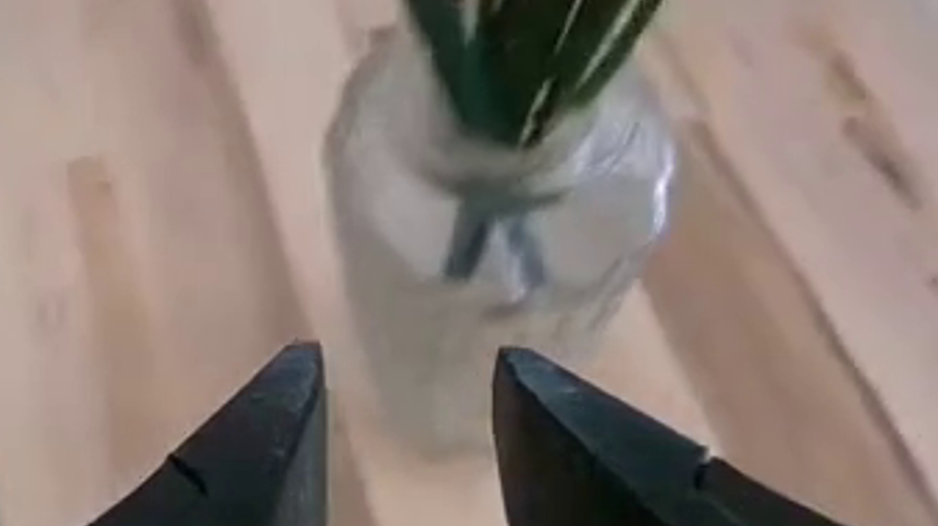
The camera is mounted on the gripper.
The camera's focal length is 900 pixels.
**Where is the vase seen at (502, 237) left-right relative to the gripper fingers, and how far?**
right: 1.3 centimetres

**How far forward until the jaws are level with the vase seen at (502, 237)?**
approximately 2.3 centimetres

